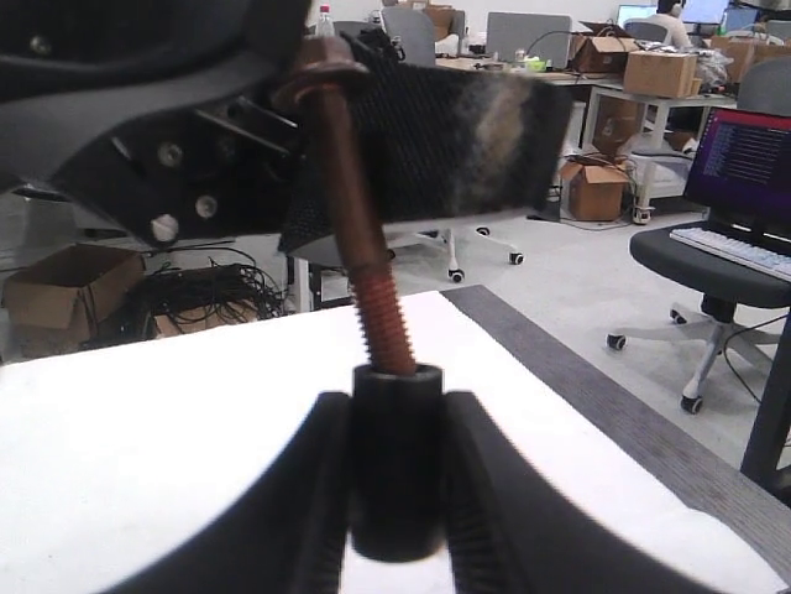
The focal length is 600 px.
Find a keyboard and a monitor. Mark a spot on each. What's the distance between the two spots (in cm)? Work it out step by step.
Keyboard: at (737, 250), depth ≈ 170.4 cm
Monitor: at (739, 176), depth ≈ 180.1 cm
Difference in the image plane ≈ 23.0 cm
Depth difference = 180.1 − 170.4 = 9.7 cm
Distance = √(difference in the image plane² + depth difference²) = √(23.0² + 9.7²) = 25.0 cm
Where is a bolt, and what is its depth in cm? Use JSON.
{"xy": [163, 225], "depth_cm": 14.0}
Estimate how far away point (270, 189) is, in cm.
15.8
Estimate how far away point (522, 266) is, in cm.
261.8
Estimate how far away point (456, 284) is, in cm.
245.7
